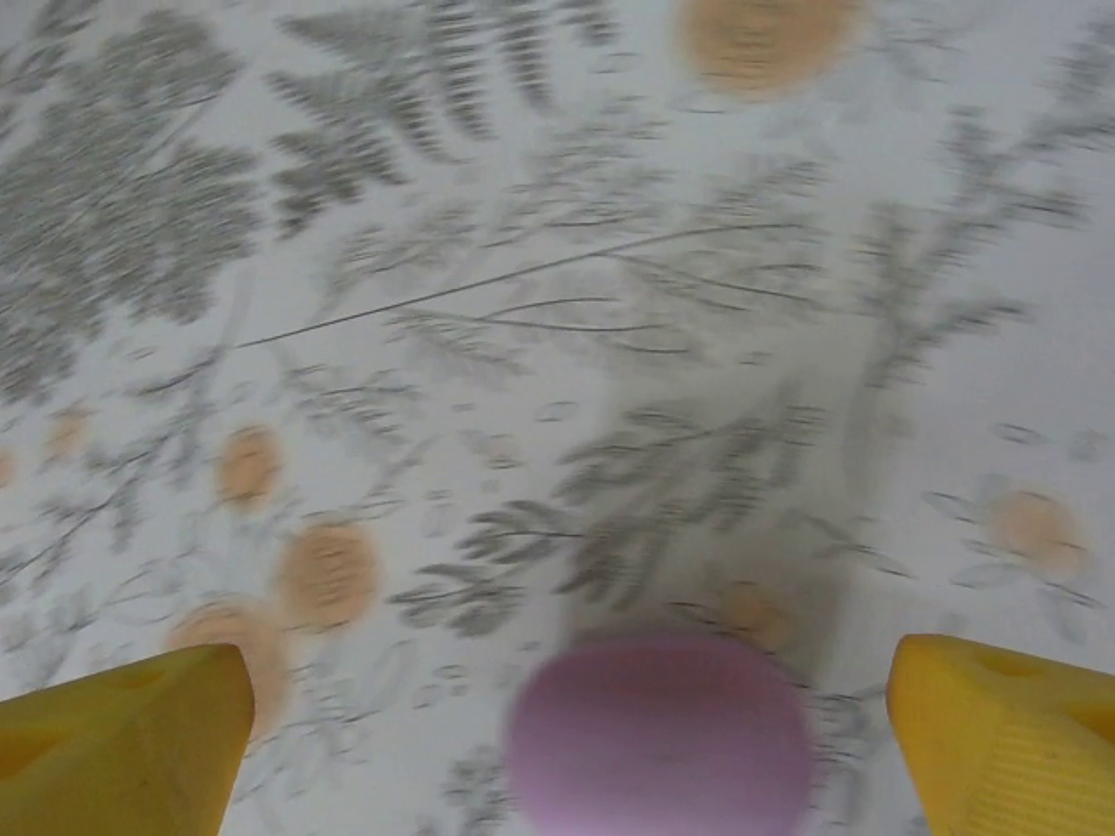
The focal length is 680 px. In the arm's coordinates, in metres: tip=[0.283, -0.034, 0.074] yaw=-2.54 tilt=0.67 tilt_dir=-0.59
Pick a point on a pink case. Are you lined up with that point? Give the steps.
Pink case: pixel (659, 732)
Where the gripper would land, going straight down: (628, 635)
Error right in the image ≈ 0.006 m
Error up in the image ≈ -0.016 m
Image right, in the arm's axes = (cos(yaw), sin(yaw)) = (cos(-2.54), sin(-2.54)) = (-0.824, -0.566)
Image up, in the arm's axes = (-sin(yaw), cos(yaw)) = (0.566, -0.824)
Move = error right · image right + error up · image up = 0.006 · (-0.824, -0.566) + (-0.016) · (0.566, -0.824) = (-0.014, 0.010) m
Goal = tip + move = (0.283, -0.034) + (-0.014, 0.010) = (0.269, -0.024) m
Length of the move = √((-0.014)² + 0.010²) = 0.017 m
Lined up (within 0.02 m)? 0.017 < 0.02, so yes
